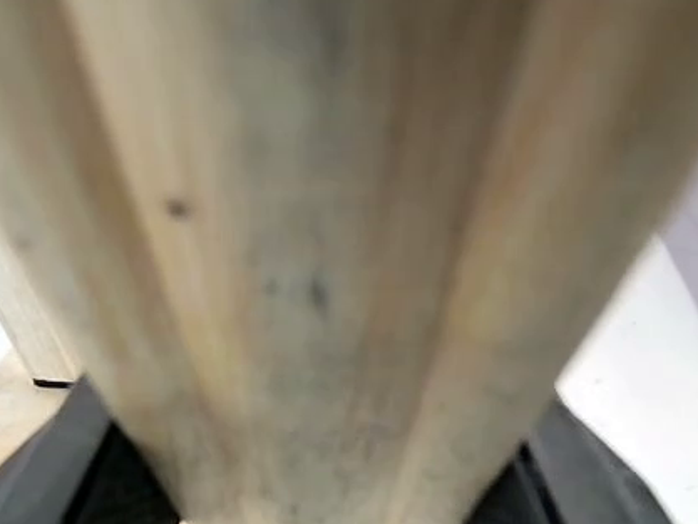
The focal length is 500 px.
Is the point at 216,441 in excess of 4.3 inches from the lens? True or false?
=> False
Give me the range from the camera to the point at 690,362. Measure in inches.
=> Its depth is about 10.6 inches.
Tell me how far into the scene the point at 370,181 sits, measured from the camera. Measure in inches.
=> Close to 1.8 inches.
